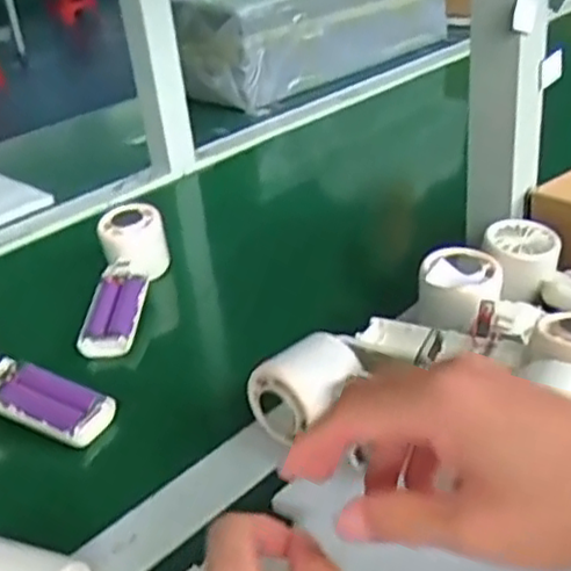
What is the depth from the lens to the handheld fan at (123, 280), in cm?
66.3
